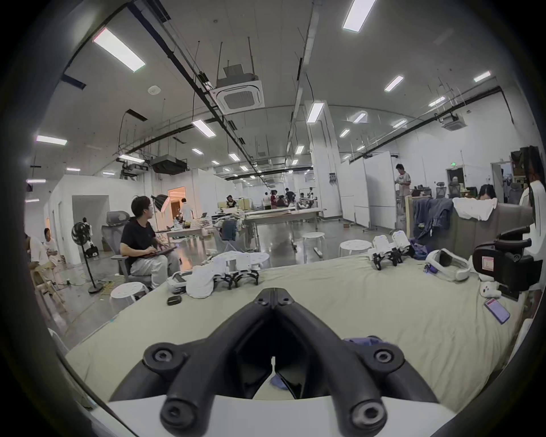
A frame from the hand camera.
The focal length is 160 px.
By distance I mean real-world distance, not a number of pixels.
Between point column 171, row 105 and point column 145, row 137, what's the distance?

Just about 2373 mm.

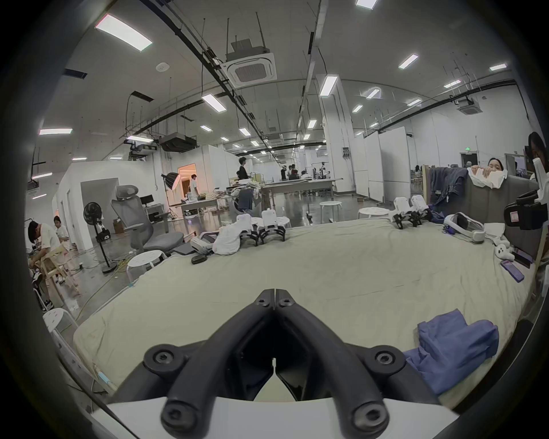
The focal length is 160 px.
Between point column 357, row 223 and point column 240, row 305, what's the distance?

Just about 914 mm.

